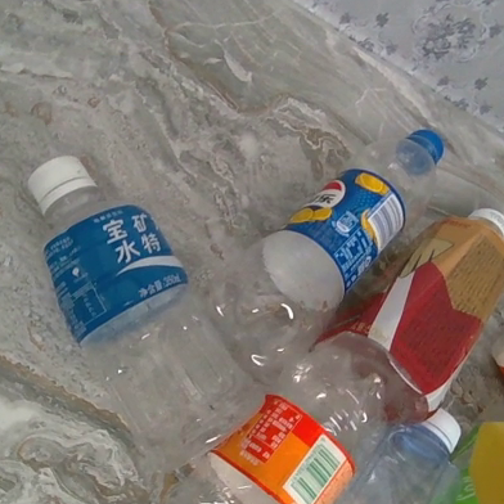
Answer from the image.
From the viewpoint of the camera, is the orange-labelled bottle @ (286, 448) to the right or left of the blue-labelled white-capped bottle @ (108, 268)?
Right.
Which way does the orange-labelled bottle @ (286, 448) have to go in the picture to reach the blue-labelled white-capped bottle @ (108, 268)? Up or down?
Up.
